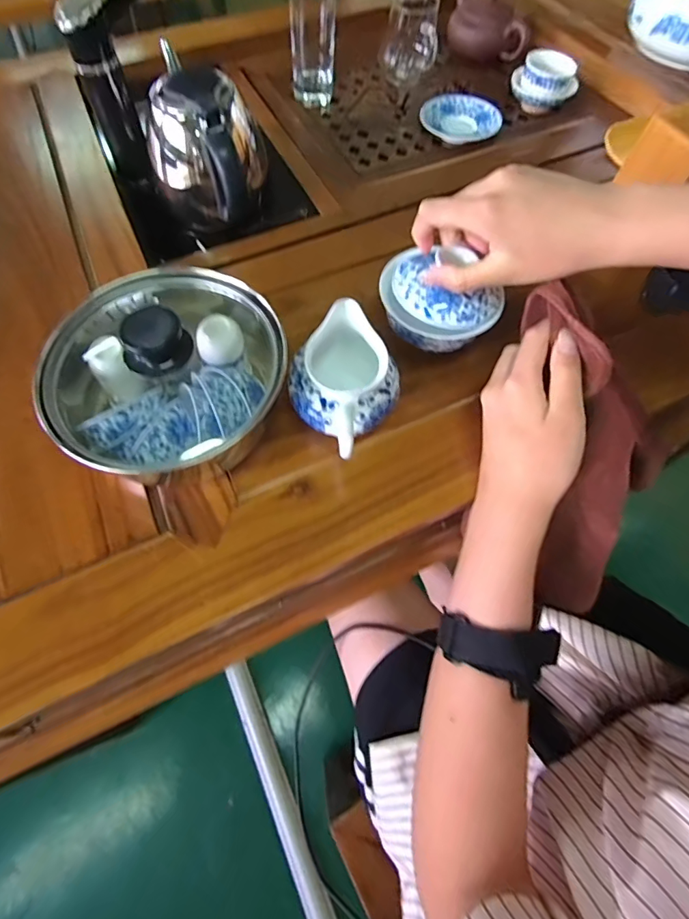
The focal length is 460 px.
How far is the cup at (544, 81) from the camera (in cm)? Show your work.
Endpoints: (510, 81), (579, 81)
Actual size ≈ 9.4 cm
Size in pixels = 579 − 510 = 69 px
Depth = focal length × actual size / size in pixels = 460 × 9.4 / 69 = 62.7 cm
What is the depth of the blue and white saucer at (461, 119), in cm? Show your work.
Endpoints: (418, 119), (503, 119)
Actual size ≈ 11.4 cm
Size in pixels = 503 − 418 = 85 px
Depth = focal length × actual size / size in pixels = 460 × 11.4 / 85 = 61.7 cm
